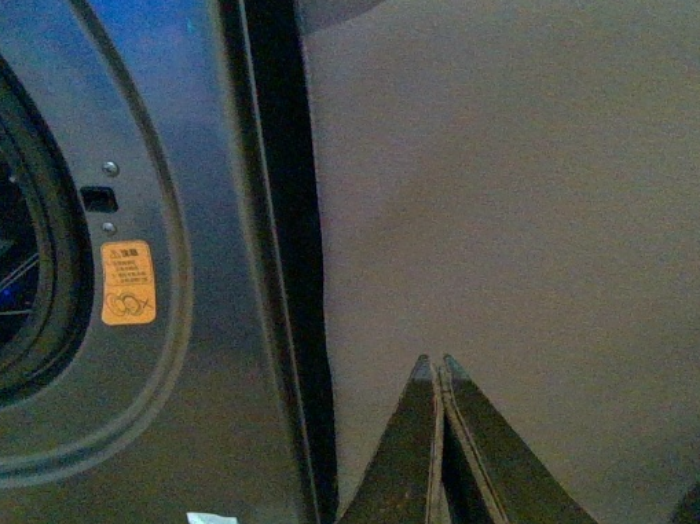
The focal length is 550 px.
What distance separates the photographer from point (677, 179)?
260mm

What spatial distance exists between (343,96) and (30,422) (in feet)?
1.110

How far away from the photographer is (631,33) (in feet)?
0.766

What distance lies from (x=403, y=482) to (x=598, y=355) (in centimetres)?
28.4

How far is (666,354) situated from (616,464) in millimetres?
90

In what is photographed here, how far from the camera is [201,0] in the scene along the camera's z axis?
0.239 m

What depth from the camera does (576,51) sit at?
0.789 feet

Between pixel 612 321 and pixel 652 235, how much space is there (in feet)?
0.180

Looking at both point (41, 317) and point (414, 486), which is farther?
point (41, 317)

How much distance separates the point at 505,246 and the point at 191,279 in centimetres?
18.0

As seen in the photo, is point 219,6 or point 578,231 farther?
point 578,231

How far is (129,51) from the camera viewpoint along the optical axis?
0.836ft

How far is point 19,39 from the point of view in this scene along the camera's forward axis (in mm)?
259

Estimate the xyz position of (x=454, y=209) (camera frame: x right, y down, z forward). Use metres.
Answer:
(0.055, -0.028, 0.288)

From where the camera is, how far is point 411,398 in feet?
0.281

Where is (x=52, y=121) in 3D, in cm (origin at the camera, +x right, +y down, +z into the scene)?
(-15.1, -7.2, 28.3)

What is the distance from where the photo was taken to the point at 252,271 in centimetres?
31.4

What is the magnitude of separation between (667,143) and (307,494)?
328 mm

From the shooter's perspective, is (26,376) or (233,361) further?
(26,376)

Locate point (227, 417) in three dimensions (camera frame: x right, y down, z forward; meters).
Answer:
(-0.081, 0.103, 0.371)

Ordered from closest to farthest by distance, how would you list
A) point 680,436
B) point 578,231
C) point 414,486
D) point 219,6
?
1. point 414,486
2. point 219,6
3. point 578,231
4. point 680,436

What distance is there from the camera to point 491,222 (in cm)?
28.7

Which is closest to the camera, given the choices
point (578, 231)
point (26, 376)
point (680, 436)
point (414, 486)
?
point (414, 486)
